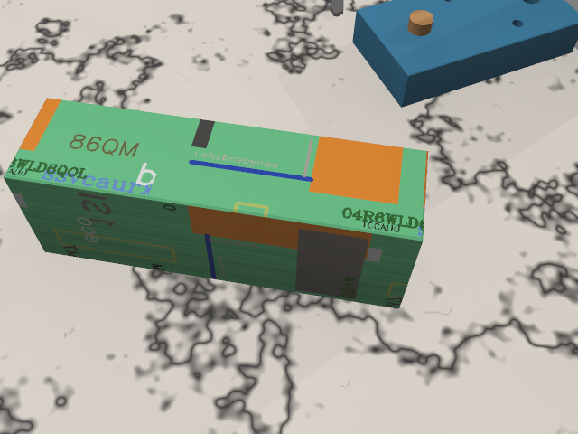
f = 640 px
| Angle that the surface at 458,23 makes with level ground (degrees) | 0 |
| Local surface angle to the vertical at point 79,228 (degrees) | 0 |
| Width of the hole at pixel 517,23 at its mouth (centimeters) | 0.6 |
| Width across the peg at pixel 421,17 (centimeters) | 1.3 |
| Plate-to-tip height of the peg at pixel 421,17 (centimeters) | 0.7 |
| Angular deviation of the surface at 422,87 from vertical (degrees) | 0 |
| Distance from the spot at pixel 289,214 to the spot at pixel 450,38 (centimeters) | 16.5 |
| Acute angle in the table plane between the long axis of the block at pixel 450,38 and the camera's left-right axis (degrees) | 24 |
